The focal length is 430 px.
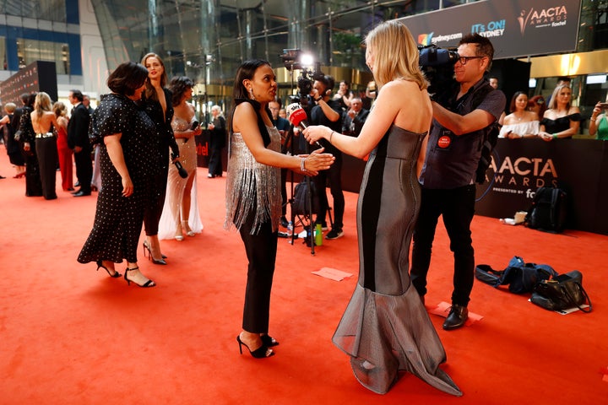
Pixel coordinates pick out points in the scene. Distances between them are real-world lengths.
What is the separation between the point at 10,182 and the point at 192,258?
7.11 metres

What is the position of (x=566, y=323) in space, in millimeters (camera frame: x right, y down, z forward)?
(1735, 802, 2871)

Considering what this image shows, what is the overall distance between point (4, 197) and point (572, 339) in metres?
8.22

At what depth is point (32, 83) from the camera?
40.7 ft

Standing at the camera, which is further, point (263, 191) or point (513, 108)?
point (513, 108)

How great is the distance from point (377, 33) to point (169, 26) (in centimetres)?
1946

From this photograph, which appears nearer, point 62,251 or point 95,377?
point 95,377

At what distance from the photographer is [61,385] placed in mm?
2137

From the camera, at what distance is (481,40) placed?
2539 millimetres

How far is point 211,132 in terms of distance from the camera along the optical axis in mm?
10164

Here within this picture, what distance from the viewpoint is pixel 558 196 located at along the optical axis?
203 inches

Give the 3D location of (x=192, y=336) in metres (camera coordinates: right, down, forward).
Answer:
(-0.68, 0.82, 2.65)

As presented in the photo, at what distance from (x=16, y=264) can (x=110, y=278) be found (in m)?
1.05

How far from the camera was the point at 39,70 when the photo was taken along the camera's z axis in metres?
11.5

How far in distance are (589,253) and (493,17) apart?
4.79 m

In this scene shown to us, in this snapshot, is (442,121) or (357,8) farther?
(357,8)

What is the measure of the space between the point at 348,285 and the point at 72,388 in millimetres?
2055

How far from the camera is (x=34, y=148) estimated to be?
723 cm

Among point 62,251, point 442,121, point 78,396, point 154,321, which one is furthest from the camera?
point 62,251

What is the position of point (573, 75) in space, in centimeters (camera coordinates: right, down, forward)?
(537, -253, 864)

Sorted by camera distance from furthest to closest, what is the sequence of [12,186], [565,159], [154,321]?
[12,186] → [565,159] → [154,321]

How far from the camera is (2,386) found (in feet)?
6.94

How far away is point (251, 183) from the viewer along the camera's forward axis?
224 cm
